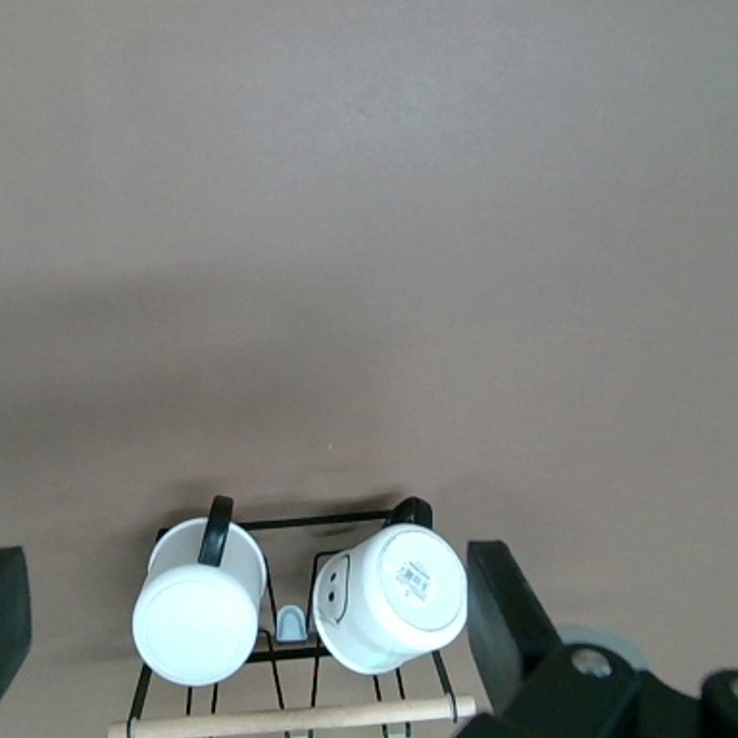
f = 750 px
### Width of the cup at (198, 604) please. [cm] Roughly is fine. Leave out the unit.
8

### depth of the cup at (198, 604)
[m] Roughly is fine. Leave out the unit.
0.52

